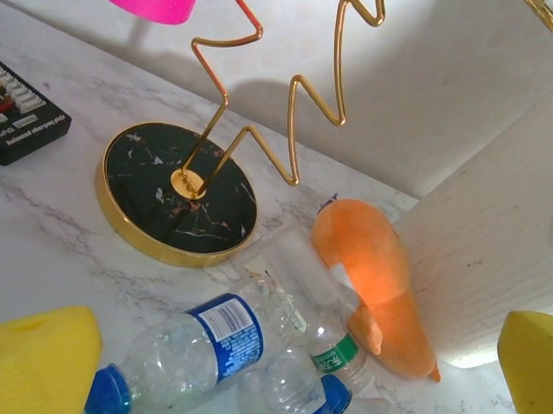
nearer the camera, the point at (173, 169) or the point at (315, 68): the point at (173, 169)
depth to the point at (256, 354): 29cm
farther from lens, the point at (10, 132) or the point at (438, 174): the point at (438, 174)
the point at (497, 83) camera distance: 54cm
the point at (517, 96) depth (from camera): 56cm
